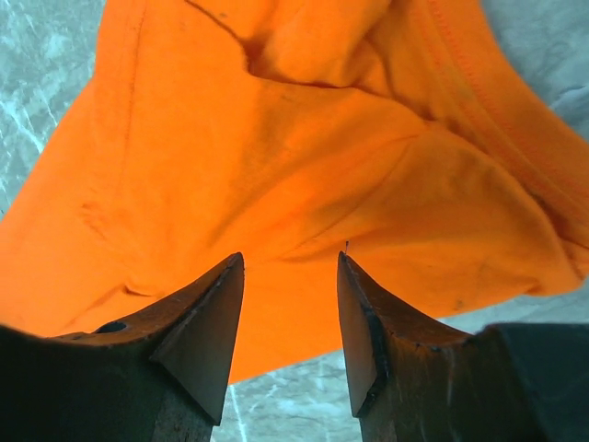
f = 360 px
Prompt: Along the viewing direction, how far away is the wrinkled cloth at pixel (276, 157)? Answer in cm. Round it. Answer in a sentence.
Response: The wrinkled cloth at pixel (276, 157) has a depth from the camera of 16 cm.

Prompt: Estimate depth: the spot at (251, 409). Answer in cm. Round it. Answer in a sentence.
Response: In camera coordinates, the spot at (251, 409) has a depth of 28 cm.

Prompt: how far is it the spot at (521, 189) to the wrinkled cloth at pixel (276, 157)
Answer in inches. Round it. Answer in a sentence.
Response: The actual distance between the spot at (521, 189) and the wrinkled cloth at pixel (276, 157) is close to 4 in.

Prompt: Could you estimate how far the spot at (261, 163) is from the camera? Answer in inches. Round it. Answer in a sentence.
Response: The depth of the spot at (261, 163) is 7 in.

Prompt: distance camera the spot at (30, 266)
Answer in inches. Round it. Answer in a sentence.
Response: The depth of the spot at (30, 266) is 12 in.

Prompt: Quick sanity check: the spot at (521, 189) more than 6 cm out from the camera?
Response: Yes

